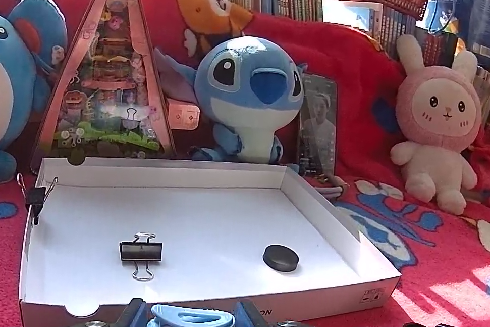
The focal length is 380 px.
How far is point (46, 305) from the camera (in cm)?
20.0
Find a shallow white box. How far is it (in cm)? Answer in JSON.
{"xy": [373, 262], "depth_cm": 32.4}
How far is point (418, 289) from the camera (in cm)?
33.2
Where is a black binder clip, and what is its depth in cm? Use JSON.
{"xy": [142, 252], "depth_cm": 30.0}
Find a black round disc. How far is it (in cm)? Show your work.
Position in the image: (280, 258)
Opposite edges: (264, 252), (297, 265)
Apparent span = sqrt((297 - 264)^2 + (265 - 252)^2) = 35 px
Physical span: about 3.3 cm
Depth = focal length * physical span / apparent span = 380 * 3.3 / 35 = 35.8 cm
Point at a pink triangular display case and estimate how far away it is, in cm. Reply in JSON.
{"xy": [110, 75], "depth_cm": 40.7}
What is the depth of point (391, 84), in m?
0.582
